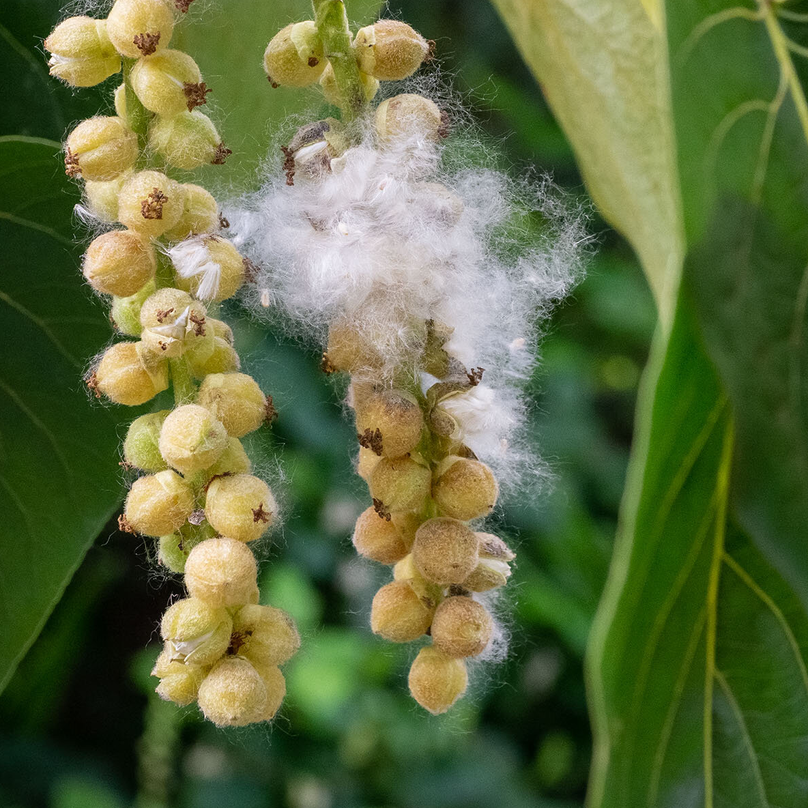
For my lab report, what is the width of the white cotton fluff @ (x=420, y=270) in inches? Number only.
1.6
What is the distance between the camera and the seed capsule @ (x=222, y=572) in inches? Number only.
8.9
